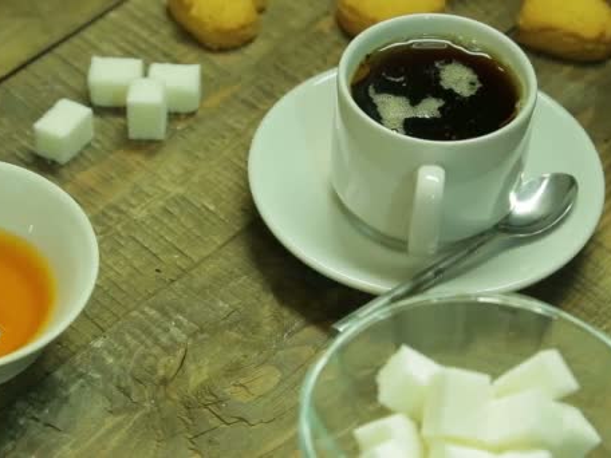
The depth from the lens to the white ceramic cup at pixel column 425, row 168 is 67 centimeters.
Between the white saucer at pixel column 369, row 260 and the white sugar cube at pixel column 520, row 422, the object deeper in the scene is the white saucer.
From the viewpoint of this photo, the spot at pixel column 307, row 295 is 71 centimeters away.
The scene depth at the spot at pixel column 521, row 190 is 72 centimeters.
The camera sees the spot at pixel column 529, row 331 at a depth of 63 centimeters.
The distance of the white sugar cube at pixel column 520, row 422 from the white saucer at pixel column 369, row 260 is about 13 centimeters.
